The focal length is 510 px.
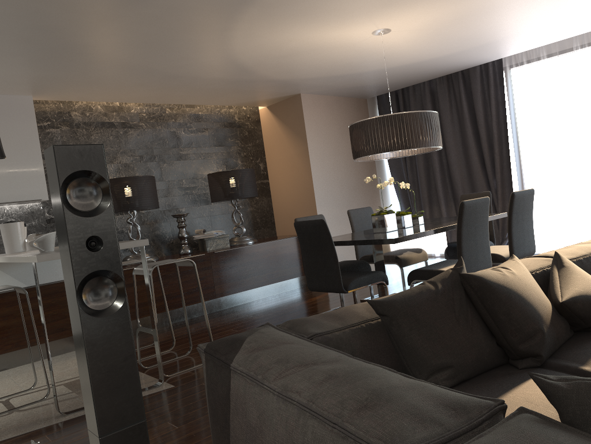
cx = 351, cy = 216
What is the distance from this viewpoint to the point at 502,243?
658 cm

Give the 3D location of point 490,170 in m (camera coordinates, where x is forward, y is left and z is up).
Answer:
(6.66, -1.83, 0.61)

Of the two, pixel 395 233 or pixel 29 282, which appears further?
pixel 29 282

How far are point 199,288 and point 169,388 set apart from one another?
30.0 inches

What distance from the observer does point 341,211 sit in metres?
6.92

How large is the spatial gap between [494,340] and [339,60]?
13.2 feet

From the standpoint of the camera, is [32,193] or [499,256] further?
[32,193]

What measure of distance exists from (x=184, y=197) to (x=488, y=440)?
20.0 ft

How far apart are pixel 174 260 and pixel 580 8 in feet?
13.6

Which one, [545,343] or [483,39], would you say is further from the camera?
[483,39]

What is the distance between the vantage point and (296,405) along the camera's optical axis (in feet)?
3.67

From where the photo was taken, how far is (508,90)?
21.4ft

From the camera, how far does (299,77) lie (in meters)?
5.69

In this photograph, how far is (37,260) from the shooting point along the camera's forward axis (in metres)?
3.00

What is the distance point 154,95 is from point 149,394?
11.5 feet

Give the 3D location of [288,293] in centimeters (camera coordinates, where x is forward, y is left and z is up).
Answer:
(641, 80, -96)

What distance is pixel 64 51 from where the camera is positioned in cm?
392

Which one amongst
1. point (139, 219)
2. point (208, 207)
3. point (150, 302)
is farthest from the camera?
point (208, 207)

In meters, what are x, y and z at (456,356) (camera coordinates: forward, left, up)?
(1.69, -0.35, -0.46)

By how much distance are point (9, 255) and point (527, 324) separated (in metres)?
4.07

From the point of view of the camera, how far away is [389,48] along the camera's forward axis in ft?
16.5

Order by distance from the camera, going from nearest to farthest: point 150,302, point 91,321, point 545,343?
point 91,321
point 545,343
point 150,302

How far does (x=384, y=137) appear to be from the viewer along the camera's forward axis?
414 centimetres
